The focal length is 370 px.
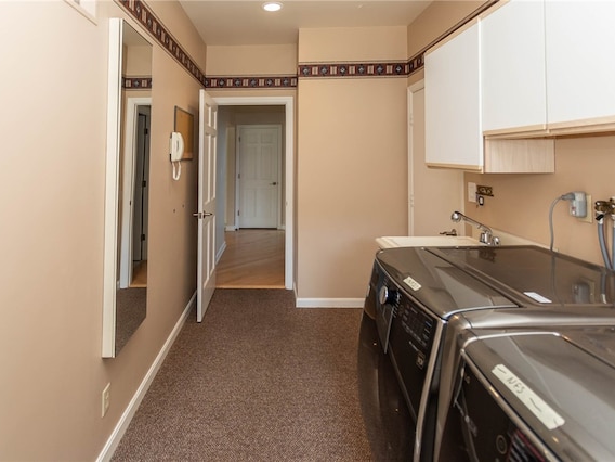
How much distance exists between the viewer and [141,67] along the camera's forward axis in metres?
1.88

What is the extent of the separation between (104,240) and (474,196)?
2.08 m

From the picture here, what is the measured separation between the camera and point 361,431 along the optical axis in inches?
72.2

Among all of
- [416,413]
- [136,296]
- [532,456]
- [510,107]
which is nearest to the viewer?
[532,456]

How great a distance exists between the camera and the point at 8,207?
1.00 meters

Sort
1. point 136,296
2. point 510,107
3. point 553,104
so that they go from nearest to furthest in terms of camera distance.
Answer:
point 553,104
point 510,107
point 136,296

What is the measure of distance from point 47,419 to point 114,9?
1.66 metres

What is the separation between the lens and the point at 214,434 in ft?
5.89

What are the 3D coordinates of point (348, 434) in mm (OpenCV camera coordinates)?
(199, 1001, 1806)

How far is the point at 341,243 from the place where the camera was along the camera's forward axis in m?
3.52

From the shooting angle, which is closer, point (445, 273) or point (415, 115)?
point (445, 273)

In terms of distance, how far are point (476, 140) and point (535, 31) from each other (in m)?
0.48

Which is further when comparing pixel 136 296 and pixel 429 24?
pixel 429 24

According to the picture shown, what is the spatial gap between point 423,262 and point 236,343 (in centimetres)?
185

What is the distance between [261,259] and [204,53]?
2.91 meters

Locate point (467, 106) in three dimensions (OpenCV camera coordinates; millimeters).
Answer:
(743, -577, 1716)

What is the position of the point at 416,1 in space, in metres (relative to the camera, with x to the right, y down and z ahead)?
(0.85, -1.79, 2.87)

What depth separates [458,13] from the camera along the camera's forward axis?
95.1 inches

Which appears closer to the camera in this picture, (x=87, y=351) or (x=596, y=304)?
(x=596, y=304)

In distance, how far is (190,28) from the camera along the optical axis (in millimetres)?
3101

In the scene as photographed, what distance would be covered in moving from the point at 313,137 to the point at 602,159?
7.84 ft

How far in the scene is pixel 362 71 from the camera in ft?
11.1

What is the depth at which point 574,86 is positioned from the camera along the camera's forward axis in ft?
3.62
